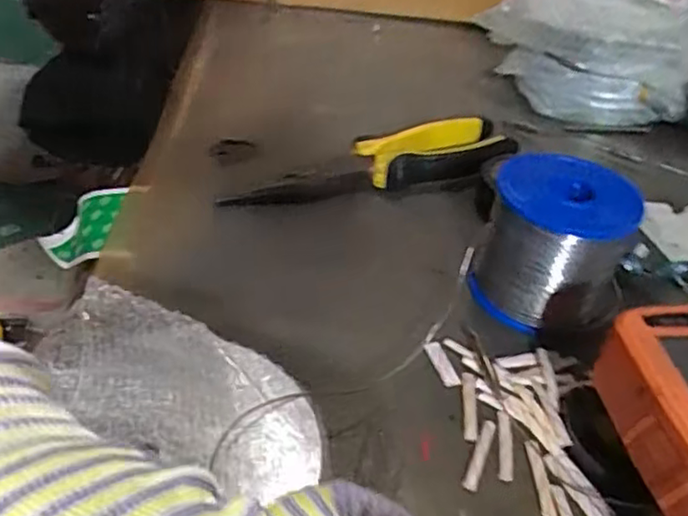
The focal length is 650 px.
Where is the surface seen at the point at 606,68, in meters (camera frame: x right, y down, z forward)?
(0.194, -0.140, 0.481)

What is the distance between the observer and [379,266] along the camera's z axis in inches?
13.19

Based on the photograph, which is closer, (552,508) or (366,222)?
(552,508)

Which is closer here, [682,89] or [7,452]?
[7,452]

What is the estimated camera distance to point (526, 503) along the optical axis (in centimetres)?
24.5

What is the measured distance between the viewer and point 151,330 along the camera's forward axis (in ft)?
0.831

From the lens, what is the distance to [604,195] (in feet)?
0.987

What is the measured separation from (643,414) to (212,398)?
14.6 centimetres

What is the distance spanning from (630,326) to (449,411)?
0.272 feet

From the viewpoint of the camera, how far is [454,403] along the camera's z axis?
278 mm

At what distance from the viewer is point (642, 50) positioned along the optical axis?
0.471m

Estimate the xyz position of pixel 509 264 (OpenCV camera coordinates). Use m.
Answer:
(0.080, 0.003, 0.315)

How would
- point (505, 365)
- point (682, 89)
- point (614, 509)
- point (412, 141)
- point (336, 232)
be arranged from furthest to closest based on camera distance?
point (682, 89)
point (412, 141)
point (336, 232)
point (505, 365)
point (614, 509)

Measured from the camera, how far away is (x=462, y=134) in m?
0.436

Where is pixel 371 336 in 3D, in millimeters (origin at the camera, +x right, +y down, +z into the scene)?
(13, 36, 299)

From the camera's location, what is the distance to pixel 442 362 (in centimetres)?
29.3

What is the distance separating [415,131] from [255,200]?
0.401ft

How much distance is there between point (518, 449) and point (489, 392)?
0.028 meters

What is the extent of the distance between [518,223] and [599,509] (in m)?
0.128

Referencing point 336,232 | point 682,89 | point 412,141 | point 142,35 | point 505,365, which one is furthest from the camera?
point 142,35

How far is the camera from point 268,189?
0.374 m

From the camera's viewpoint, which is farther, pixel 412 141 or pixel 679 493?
pixel 412 141

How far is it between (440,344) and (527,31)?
31.1cm
